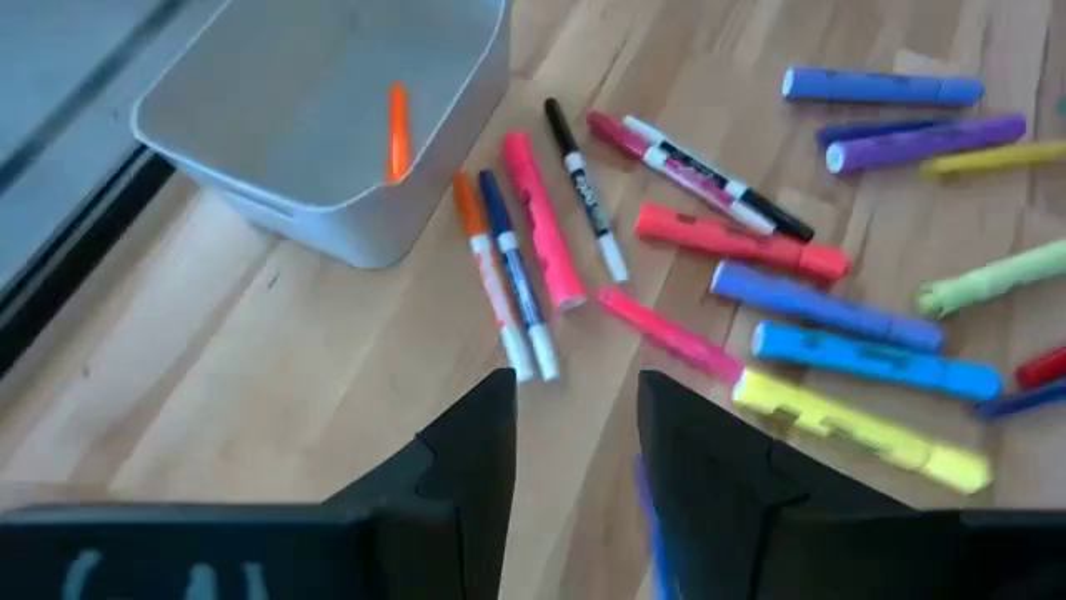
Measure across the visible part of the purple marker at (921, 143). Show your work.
Real size ≈ 12.2 cm
Edge pixels: (827, 160), (1024, 125)
Size in the image = √((1024 − 827)² + (160 − 125)²) = 200 px
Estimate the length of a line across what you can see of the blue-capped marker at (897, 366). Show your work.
Real size ≈ 12.3 cm
Edge pixels: (753, 337), (1001, 387)
Size in the image = √((1001 − 753)² + (387 − 337)²) = 253 px
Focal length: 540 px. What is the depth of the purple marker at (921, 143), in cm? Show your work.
Distance from the camera = focal length × real size / size in the image = 540 × 12.2 / 200 = 32.9 cm
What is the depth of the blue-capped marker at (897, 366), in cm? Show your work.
Distance from the camera = focal length × real size / size in the image = 540 × 12.3 / 253 = 26.3 cm
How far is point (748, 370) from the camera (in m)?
0.276
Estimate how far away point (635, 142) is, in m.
0.340
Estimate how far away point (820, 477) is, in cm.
6.5
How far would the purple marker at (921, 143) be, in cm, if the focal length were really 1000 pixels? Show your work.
Distance from the camera = focal length × real size / size in the image = 1000 × 12.2 / 200 = 61.0 cm
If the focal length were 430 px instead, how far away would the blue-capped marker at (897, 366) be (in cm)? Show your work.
Distance from the camera = focal length × real size / size in the image = 430 × 12.3 / 253 = 20.9 cm
